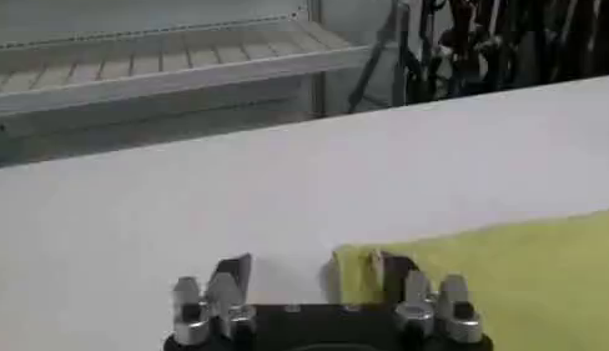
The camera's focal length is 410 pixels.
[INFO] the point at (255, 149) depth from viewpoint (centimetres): 37.3
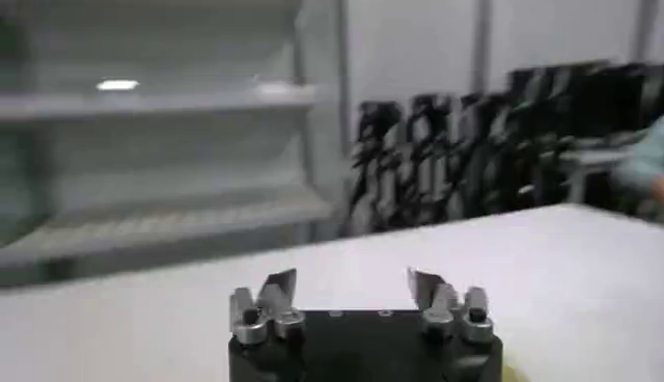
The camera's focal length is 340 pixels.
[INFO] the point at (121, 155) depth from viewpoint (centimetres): 119.5
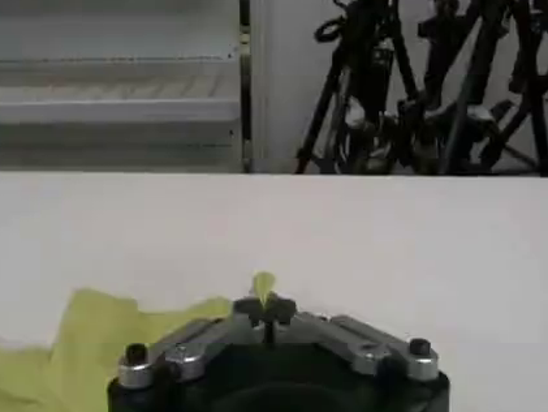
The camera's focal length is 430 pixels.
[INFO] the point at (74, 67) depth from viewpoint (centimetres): 106.1
